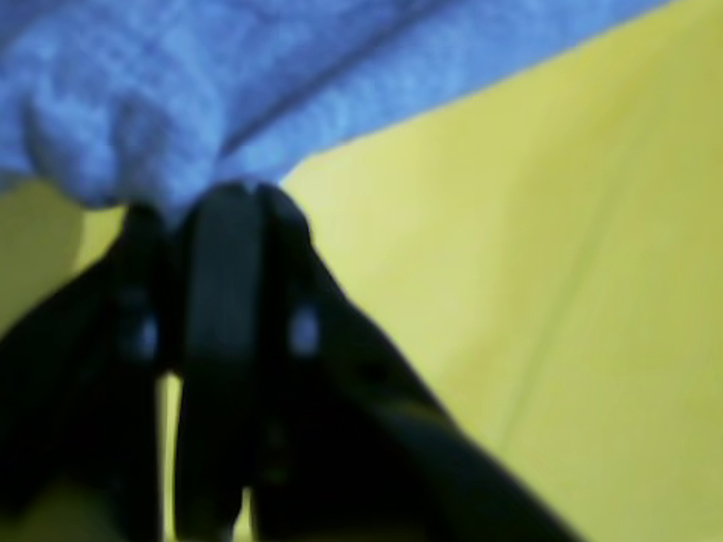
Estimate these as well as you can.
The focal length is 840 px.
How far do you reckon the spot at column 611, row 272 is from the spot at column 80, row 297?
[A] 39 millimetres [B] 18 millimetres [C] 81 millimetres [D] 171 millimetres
[D] 171 millimetres
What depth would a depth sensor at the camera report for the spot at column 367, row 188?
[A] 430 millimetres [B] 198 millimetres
[B] 198 millimetres
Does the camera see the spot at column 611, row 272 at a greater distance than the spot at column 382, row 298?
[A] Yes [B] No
[A] Yes
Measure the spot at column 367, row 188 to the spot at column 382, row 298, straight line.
26 millimetres
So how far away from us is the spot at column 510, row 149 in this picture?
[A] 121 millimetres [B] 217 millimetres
[B] 217 millimetres
